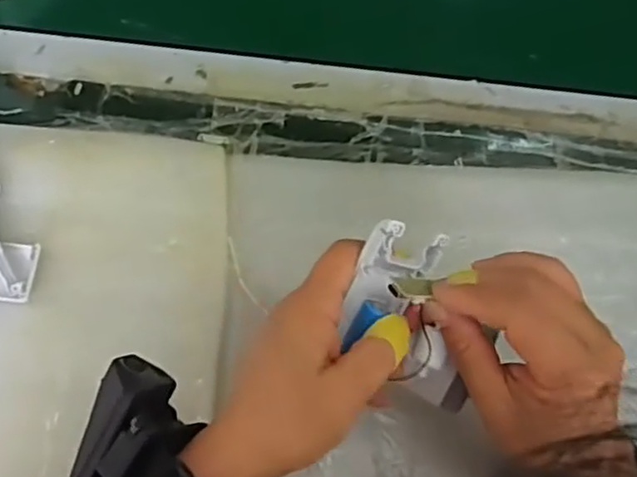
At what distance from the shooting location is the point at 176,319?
43.4 cm

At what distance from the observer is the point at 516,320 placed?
0.993ft

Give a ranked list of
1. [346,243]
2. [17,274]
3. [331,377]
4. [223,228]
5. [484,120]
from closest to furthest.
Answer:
[331,377] → [346,243] → [17,274] → [223,228] → [484,120]

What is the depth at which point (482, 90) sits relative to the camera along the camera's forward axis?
53.0cm

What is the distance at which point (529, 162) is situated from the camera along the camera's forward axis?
506 millimetres

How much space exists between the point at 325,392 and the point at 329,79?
0.978 feet

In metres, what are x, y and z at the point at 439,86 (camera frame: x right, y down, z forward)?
(0.096, -0.121, 0.535)

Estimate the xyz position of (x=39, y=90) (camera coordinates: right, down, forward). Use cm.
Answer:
(-21.6, -11.4, 49.3)

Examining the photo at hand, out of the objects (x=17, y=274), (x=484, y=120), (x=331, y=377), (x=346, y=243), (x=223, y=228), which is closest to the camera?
(x=331, y=377)

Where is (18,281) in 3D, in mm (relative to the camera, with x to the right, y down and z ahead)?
(-195, 28, 417)

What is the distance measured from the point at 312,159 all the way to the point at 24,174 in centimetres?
20.7

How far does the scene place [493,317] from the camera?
307mm

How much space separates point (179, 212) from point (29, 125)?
136mm

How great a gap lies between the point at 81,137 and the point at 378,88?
23.3 cm

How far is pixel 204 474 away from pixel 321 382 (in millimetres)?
68

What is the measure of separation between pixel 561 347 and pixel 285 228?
0.224 m

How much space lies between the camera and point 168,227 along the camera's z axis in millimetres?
463

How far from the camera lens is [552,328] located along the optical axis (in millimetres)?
300

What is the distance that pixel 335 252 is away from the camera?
33.7 centimetres

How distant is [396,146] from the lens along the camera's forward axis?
1.661ft

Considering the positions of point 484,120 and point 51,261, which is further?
point 484,120

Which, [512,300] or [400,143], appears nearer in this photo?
[512,300]

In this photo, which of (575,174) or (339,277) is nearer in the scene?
(339,277)
